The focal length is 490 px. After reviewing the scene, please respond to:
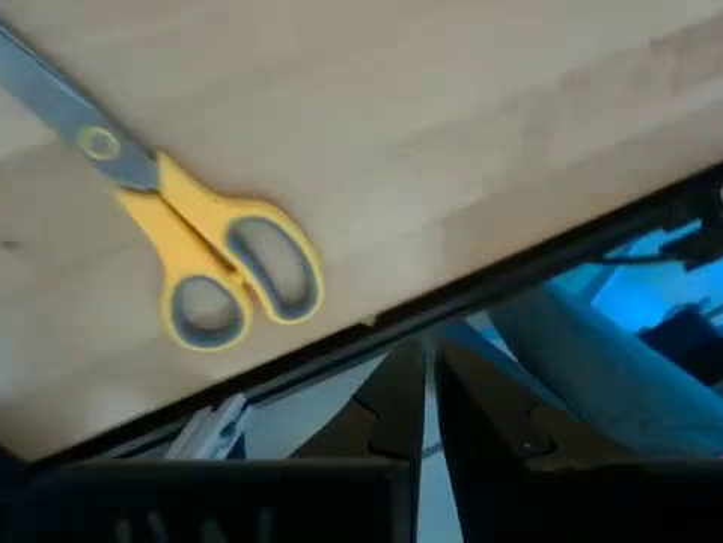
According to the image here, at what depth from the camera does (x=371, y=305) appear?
0.874 ft

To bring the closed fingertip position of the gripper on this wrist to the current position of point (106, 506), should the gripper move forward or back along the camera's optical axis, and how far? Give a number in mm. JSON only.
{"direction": "back", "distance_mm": 73}

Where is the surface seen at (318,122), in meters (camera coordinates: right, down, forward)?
(-0.017, -0.059, 0.197)

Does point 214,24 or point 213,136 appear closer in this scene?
point 214,24

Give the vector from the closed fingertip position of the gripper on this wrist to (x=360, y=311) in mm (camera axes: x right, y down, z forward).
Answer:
(-14, 2, 157)

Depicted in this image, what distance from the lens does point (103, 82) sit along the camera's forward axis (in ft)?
0.545

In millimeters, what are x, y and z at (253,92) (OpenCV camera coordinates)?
(-40, -66, 182)

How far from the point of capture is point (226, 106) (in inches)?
7.18

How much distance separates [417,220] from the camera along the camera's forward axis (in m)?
0.242

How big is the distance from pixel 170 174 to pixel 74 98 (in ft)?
0.125

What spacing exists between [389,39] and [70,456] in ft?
0.844

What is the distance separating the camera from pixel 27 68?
0.156 metres

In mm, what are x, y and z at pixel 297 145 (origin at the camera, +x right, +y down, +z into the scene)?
(-26, -51, 200)

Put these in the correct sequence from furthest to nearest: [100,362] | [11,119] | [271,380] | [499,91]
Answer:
[271,380] → [100,362] → [499,91] → [11,119]

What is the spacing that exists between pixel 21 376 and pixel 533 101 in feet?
0.869

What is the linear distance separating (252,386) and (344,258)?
0.292ft

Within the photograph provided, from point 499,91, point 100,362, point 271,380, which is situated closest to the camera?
point 499,91

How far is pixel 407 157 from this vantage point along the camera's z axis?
0.717 ft

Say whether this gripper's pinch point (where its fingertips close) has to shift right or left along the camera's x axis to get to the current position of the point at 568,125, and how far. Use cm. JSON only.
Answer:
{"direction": "right", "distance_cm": 8.7}

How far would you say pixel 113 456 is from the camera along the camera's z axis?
0.850 ft

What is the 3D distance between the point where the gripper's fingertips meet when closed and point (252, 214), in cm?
12.1

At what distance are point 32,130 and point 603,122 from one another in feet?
0.803

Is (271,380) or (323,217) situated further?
(271,380)

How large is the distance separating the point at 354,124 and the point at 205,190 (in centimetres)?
6.6

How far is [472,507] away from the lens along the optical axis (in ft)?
0.241

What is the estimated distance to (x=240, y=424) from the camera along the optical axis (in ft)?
0.884

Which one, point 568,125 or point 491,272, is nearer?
point 568,125
